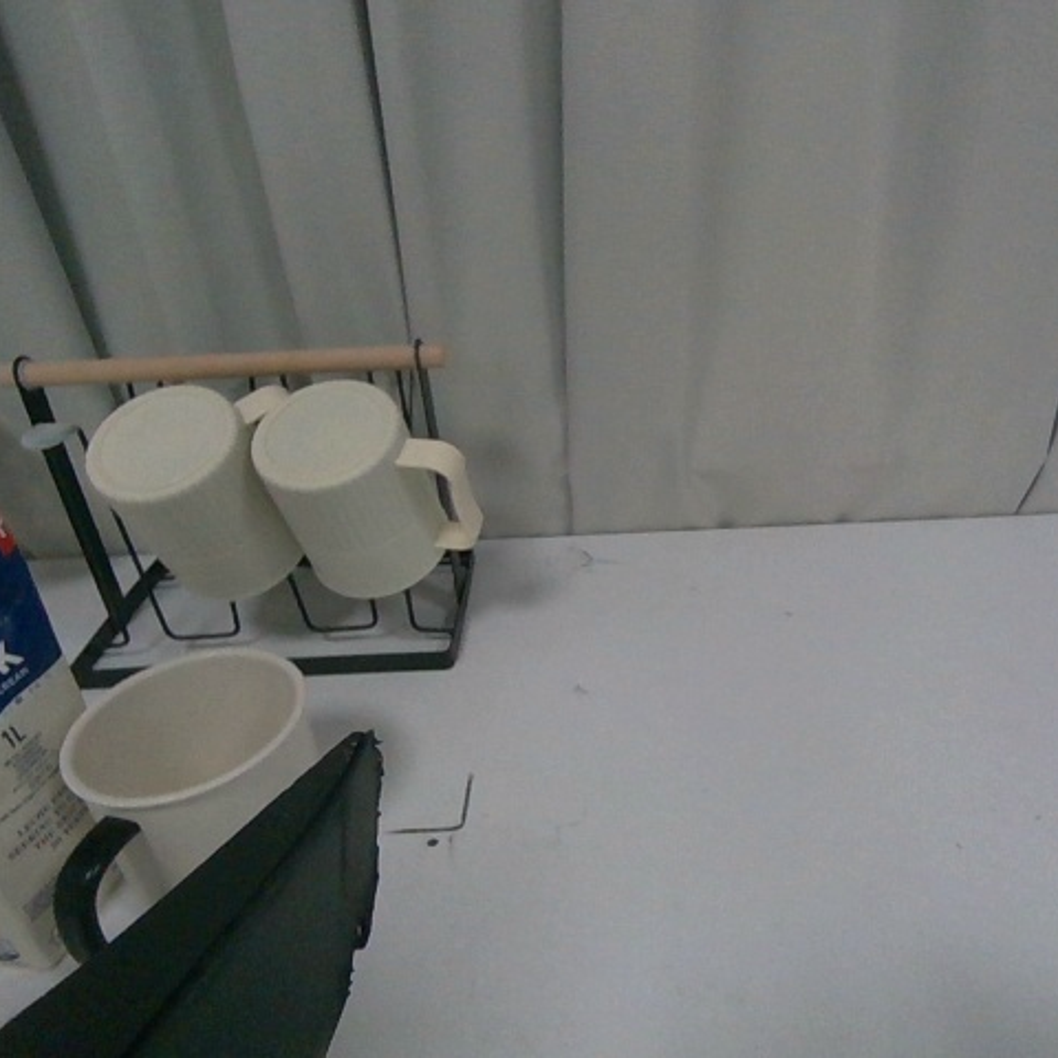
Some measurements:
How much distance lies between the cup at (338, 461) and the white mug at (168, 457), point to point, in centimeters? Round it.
Around 8 cm.
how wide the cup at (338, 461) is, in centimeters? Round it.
Around 9 cm, I'd say.
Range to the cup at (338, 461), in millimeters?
Around 422 mm.
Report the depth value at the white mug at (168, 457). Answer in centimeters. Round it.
It's roughly 42 cm from the lens.
